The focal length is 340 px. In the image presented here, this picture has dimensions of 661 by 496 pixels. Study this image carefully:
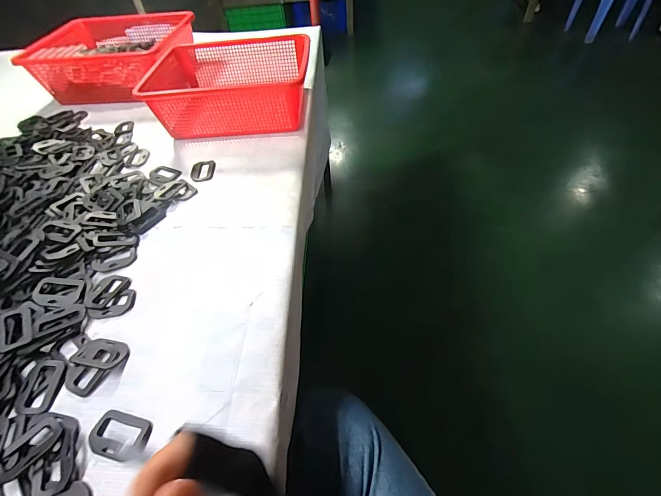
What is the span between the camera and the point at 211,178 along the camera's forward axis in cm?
67.7

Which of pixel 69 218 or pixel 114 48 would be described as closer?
pixel 69 218

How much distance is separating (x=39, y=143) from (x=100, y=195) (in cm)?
35.0

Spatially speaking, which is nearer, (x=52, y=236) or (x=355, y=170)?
(x=52, y=236)

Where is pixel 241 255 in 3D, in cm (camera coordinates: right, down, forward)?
(-13.9, 1.2, 53.6)

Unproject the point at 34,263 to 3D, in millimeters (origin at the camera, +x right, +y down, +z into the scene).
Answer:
(-449, 24, 522)

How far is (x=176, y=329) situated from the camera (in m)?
0.46

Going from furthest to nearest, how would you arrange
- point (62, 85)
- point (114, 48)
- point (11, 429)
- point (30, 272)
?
1. point (114, 48)
2. point (62, 85)
3. point (30, 272)
4. point (11, 429)

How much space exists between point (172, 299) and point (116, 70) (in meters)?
0.79

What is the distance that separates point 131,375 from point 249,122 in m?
0.58

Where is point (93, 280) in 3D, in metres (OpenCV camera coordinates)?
(-0.353, 0.049, 0.512)

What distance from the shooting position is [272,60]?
1047 mm

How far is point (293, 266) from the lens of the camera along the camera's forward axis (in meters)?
0.51

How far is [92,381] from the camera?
406 mm

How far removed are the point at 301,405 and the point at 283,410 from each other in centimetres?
5.9

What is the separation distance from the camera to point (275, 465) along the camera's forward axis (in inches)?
13.68

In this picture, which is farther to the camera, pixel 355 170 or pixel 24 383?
pixel 355 170

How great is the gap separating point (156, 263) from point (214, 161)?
268 mm

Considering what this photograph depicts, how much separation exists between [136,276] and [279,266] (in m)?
0.22

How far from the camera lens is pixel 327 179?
5.614 ft

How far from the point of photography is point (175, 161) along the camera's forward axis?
0.73m

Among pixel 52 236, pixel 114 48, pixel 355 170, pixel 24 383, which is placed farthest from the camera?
pixel 355 170

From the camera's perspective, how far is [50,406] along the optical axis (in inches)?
15.56
